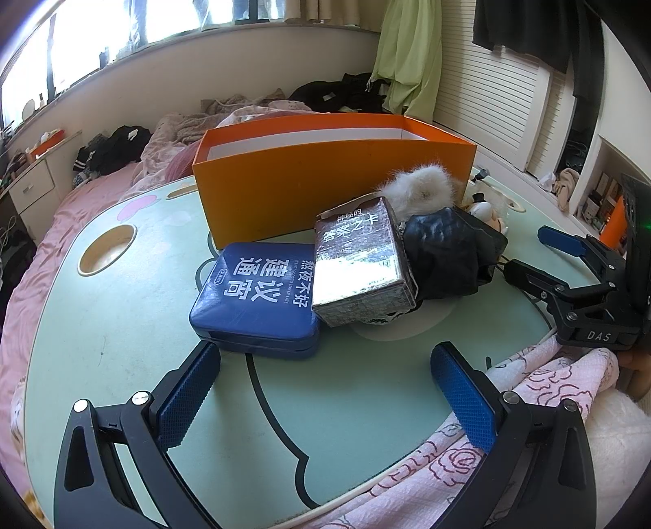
[INFO] the surface at (251, 250) depth (from camera): 14 cm.
[INFO] camera depth of the surface at (233, 99): 100 cm.
[INFO] camera range to the surface at (135, 355): 11 cm.
[INFO] sensor-to-surface at (348, 436) distance: 9 cm.
